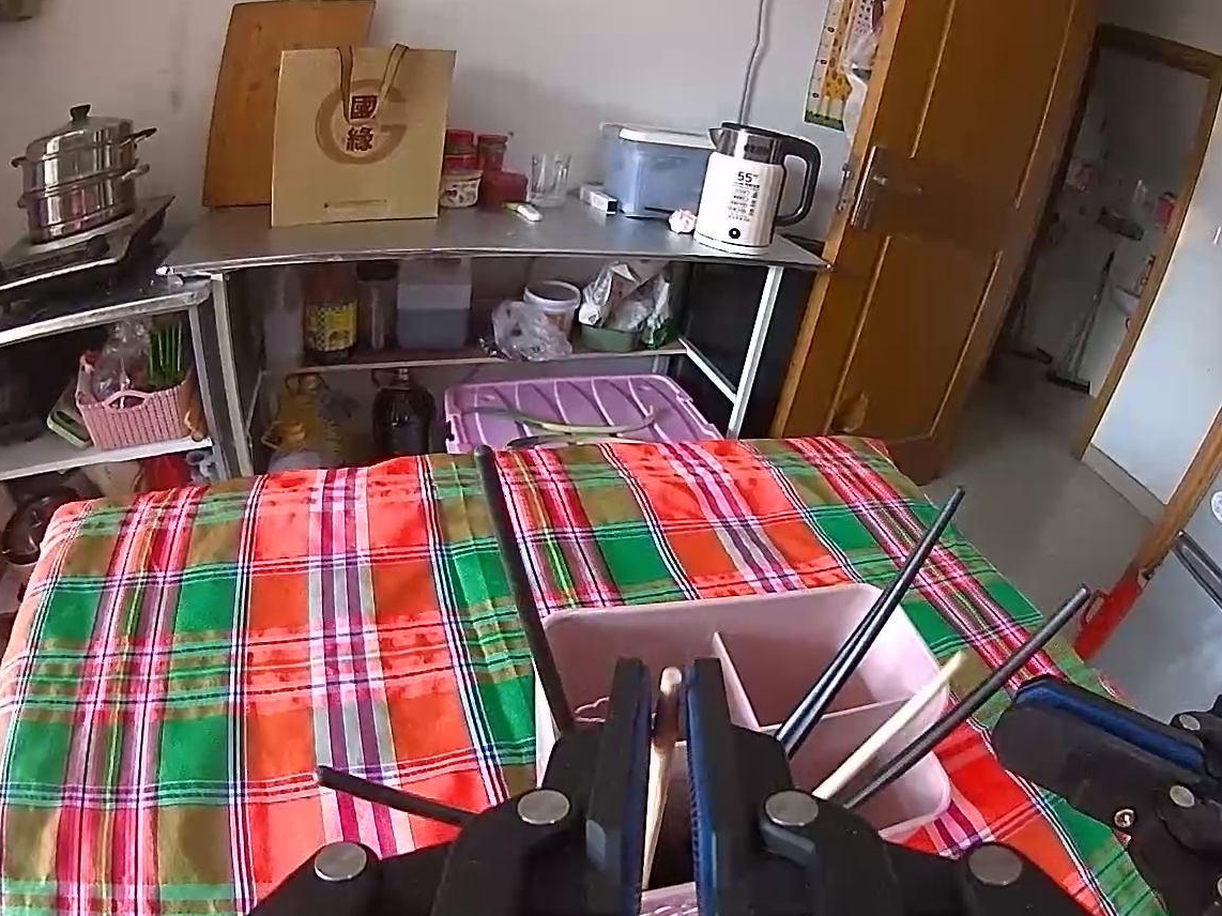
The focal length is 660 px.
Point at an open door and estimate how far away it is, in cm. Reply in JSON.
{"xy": [962, 135], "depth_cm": 119.8}
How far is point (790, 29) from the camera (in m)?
1.29
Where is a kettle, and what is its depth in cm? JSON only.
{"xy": [753, 188], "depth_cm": 106.9}
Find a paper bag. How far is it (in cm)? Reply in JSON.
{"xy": [363, 135], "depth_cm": 88.8}
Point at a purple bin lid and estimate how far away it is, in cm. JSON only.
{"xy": [577, 413], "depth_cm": 134.6}
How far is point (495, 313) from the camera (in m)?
1.36
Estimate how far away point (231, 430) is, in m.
0.93
